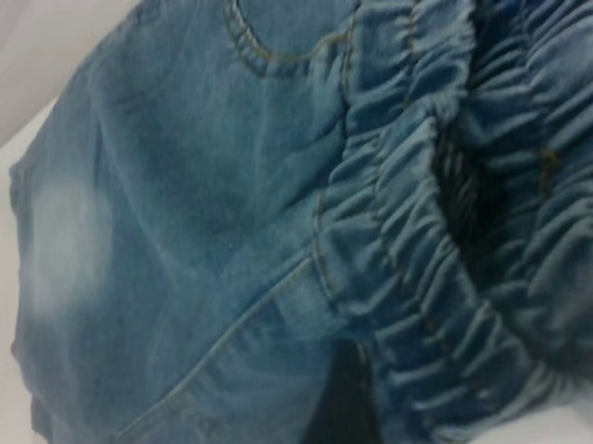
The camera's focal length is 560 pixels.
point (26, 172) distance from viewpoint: 43.1 centimeters
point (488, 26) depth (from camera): 15.1 centimeters
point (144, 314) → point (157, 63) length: 12.4 centimeters
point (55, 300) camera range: 36.6 centimeters
